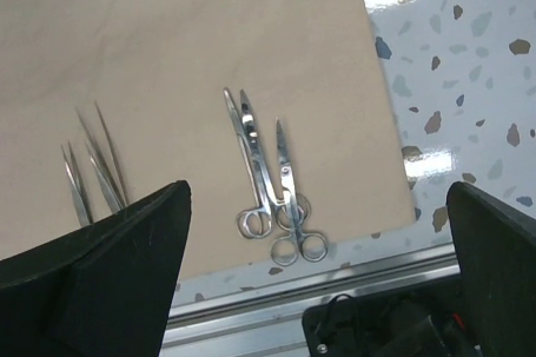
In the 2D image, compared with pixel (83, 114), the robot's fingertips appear lower.
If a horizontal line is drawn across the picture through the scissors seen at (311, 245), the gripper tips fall above it.
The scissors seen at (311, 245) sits 30 centimetres from the gripper's fingertips.
